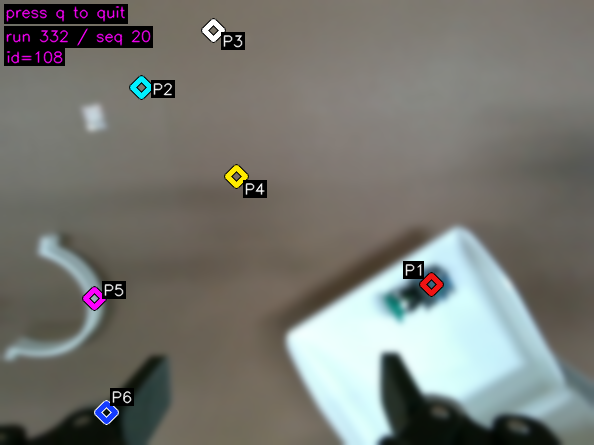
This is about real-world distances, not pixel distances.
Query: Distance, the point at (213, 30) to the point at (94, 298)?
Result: around 38.8cm
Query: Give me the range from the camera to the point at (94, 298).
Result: around 49.1cm
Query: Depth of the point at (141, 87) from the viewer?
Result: around 44.9cm
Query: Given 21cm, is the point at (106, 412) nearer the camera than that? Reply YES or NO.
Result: YES
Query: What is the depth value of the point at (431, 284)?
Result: around 42.9cm
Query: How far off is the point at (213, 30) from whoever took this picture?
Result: around 43.8cm
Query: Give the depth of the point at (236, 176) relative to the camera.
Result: around 48.1cm
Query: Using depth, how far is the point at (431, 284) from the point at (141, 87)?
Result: around 43.4cm
